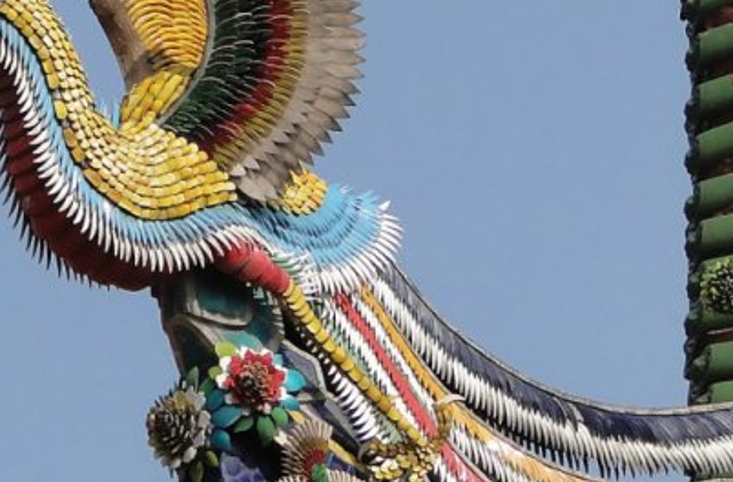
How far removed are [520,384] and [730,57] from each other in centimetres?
868

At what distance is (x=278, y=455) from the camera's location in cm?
2770

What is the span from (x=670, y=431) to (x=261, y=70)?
14.2 feet

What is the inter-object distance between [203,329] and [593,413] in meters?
3.43

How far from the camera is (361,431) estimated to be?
28069 mm

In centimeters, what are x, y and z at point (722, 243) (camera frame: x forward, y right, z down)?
(3716, 292, 2)

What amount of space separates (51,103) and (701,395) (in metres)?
10.8

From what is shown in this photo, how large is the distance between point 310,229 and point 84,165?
1.71 metres

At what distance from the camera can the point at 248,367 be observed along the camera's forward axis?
2754 centimetres

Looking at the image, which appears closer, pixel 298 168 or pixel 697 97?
pixel 298 168

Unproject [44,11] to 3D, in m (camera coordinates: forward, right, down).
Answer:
(27.15, -1.92, -1.37)

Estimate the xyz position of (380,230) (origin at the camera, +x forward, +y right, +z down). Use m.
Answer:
(28.61, 0.09, -0.06)

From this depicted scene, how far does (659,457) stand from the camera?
30140mm

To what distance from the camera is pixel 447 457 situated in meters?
28.5

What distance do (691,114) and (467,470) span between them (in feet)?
32.7

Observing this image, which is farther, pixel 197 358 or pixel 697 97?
pixel 697 97

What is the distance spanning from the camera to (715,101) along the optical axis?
37683mm

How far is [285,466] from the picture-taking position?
90.7ft

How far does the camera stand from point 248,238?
2768cm

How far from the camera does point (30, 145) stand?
26993mm
